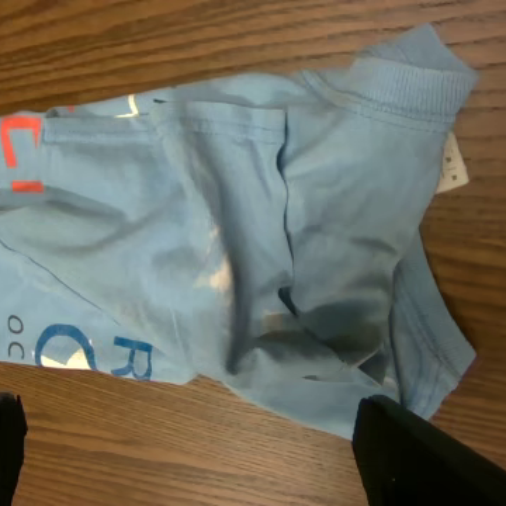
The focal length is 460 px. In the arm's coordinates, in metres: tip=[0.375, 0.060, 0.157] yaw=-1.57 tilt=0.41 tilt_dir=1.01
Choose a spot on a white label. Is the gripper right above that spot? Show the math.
White label: at (453, 177)
Where the gripper would land: (292, 262)
Gap right in the image ≈ 0.069 m
Gap up in the image ≈ 0.043 m
Image right, in the arm's axes = (cos(yaw), sin(yaw)) = (cos(-1.57), sin(-1.57)) = (0.001, -1.000)
Image up, in the arm's axes = (-sin(yaw), cos(yaw)) = (1.000, 0.001)
Move = gap right · image right + gap up · image up = 0.069 · (0.001, -1.000) + 0.043 · (1.000, 0.001) = (0.043, -0.069) m
Goal = tip + move = (0.375, 0.060) + (0.043, -0.069) = (0.418, -0.009) m
Length of the move = √(0.043² + (-0.069)²) = 0.081 m
Lined up (within 0.02 m)? 0.081 ≥ 0.02, so no
